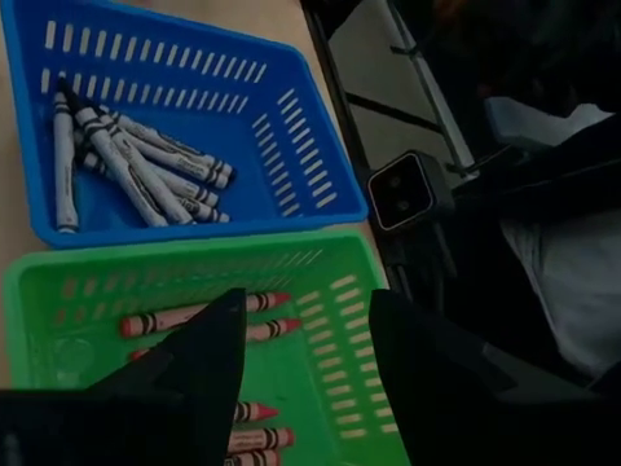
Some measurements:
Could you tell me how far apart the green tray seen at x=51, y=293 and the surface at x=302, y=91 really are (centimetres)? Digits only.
17
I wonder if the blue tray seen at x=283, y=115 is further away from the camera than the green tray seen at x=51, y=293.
Yes.
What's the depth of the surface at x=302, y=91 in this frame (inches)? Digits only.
9
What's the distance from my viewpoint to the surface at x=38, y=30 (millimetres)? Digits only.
166
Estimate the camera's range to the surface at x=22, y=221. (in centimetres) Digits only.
17
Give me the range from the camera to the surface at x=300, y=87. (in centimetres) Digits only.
24
